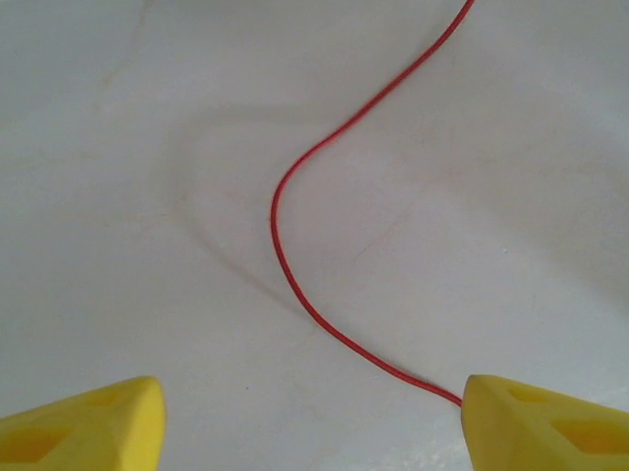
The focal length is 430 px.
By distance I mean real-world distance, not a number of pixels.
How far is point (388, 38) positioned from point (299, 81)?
48mm

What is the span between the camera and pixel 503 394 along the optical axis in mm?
79

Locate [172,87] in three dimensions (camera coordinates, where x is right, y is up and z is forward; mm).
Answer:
(-70, 73, 209)

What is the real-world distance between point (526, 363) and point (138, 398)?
0.18 metres

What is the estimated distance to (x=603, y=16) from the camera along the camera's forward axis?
20.8 centimetres

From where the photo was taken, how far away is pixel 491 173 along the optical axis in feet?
0.67

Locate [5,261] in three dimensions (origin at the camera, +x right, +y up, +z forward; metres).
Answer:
(-0.151, -0.013, 0.204)

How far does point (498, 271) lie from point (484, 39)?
0.369 ft

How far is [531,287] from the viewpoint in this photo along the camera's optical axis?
0.20 metres

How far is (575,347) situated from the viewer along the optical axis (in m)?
0.20

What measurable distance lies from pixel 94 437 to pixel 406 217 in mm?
162

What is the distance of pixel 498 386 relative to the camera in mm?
83

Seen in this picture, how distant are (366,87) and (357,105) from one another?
0.40 inches

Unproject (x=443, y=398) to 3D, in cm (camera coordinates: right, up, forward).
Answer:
(5.9, -7.5, 19.5)

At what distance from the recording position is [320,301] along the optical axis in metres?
0.20

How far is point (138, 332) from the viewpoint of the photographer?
0.20 metres

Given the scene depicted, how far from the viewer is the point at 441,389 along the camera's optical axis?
0.640 ft

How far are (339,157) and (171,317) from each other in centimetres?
11.0
